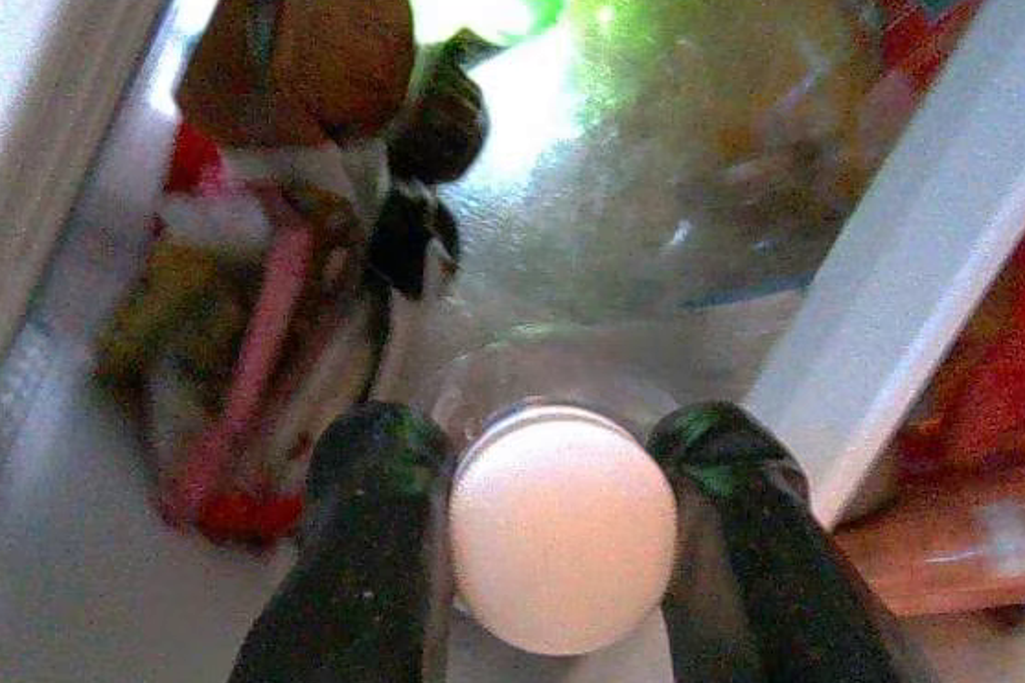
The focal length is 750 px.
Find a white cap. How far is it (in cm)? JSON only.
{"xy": [564, 509], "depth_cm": 8.5}
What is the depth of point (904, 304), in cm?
14.1
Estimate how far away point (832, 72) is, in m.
0.268
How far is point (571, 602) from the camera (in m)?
0.086
